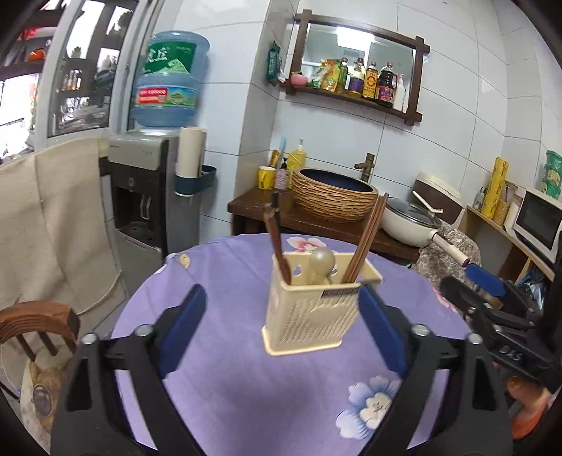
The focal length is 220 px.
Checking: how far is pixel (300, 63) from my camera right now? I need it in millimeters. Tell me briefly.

From where the picture was taken, pixel (300, 63) is about 917 millimeters away.

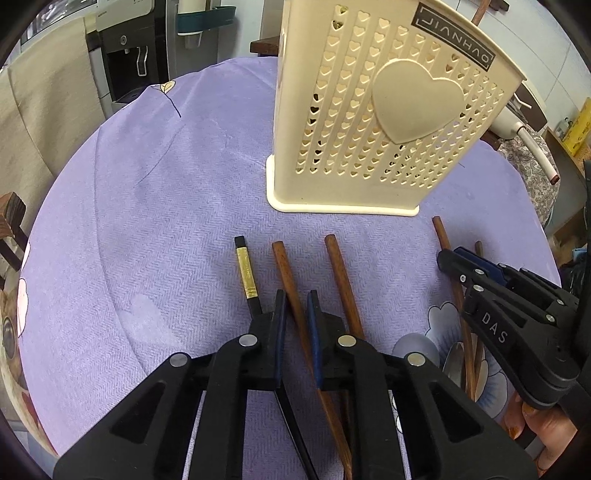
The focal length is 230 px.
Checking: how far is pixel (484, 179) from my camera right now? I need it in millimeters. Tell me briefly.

From where the picture was taken, pixel (484, 179) is about 243 millimeters away.

